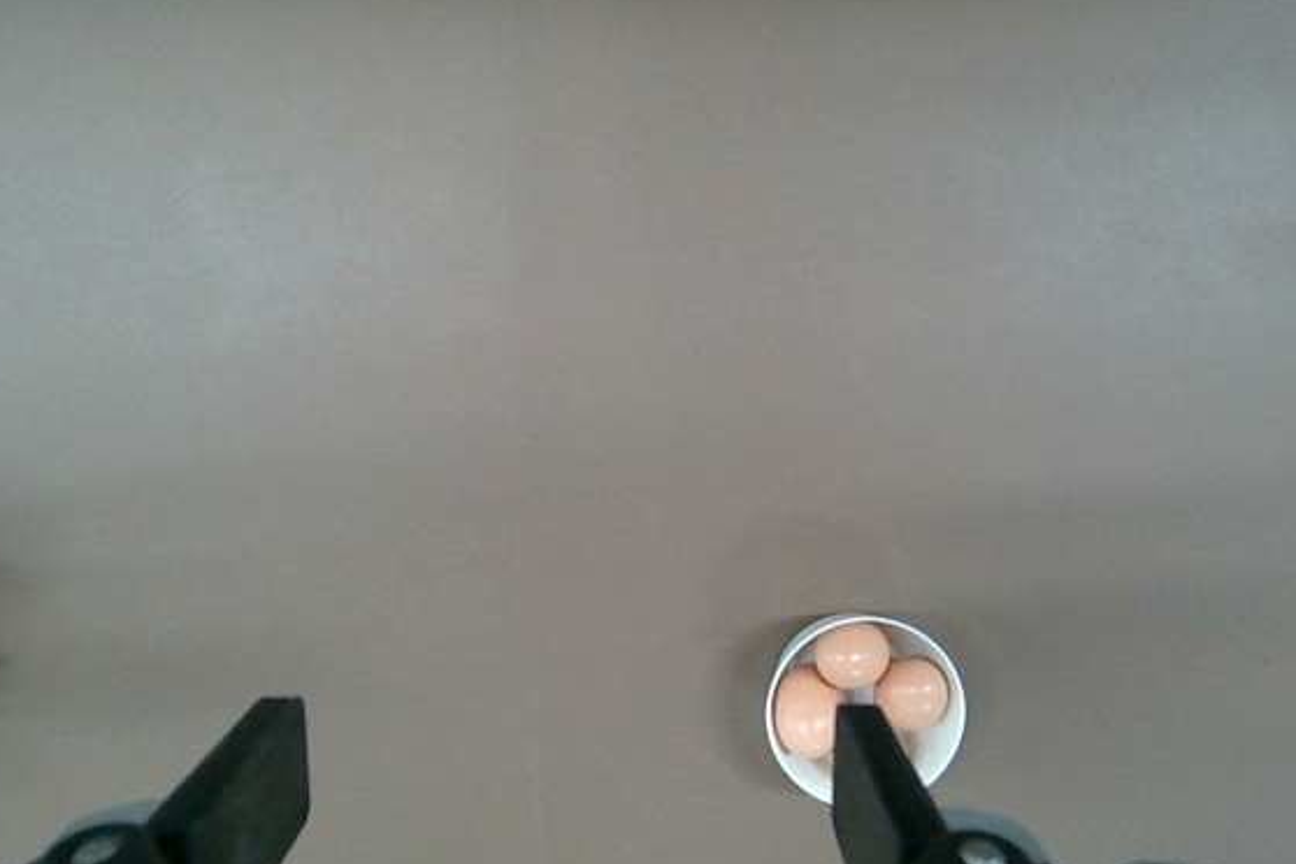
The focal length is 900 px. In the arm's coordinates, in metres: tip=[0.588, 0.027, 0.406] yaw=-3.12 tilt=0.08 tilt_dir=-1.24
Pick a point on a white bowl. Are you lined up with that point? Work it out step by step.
White bowl: at (934, 746)
Spot straight below the gripper: (629, 463)
Gap right in the image ≈ 0.181 m
Gap up in the image ≈ -0.169 m
Image right, in the arm's axes = (cos(yaw), sin(yaw)) = (cos(-3.12), sin(-3.12)) = (-1.000, -0.022)
Image up, in the arm's axes = (-sin(yaw), cos(yaw)) = (0.022, -1.000)
Move = gap right × image right + gap up × image up = 0.181 × (-1.000, -0.022) + (-0.169) × (0.022, -1.000) = (-0.185, 0.165) m
New position = tip + move = (0.588, 0.027) + (-0.185, 0.165) = (0.403, 0.192) m
Distance to move = √((-0.185)² + 0.165²) = 0.248 m
Lined up (within 0.02 m)? 0.248 ≥ 0.02, so no
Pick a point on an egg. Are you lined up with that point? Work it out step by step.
Egg: at (804, 707)
Spot straight below the gripper: (629, 463)
Gap right in the image ≈ 0.102 m
Gap up in the image ≈ -0.141 m
Image right, in the arm's axes = (cos(yaw), sin(yaw)) = (cos(-3.12), sin(-3.12)) = (-1.000, -0.022)
Image up, in the arm's axes = (-sin(yaw), cos(yaw)) = (0.022, -1.000)
Move = gap right × image right + gap up × image up = 0.102 × (-1.000, -0.022) + (-0.141) × (0.022, -1.000) = (-0.105, 0.139) m
New position = tip + move = (0.588, 0.027) + (-0.105, 0.139) = (0.483, 0.166) m
Distance to move = √((-0.105)² + 0.139²) = 0.174 m
Lined up (within 0.02 m)? 0.174 ≥ 0.02, so no
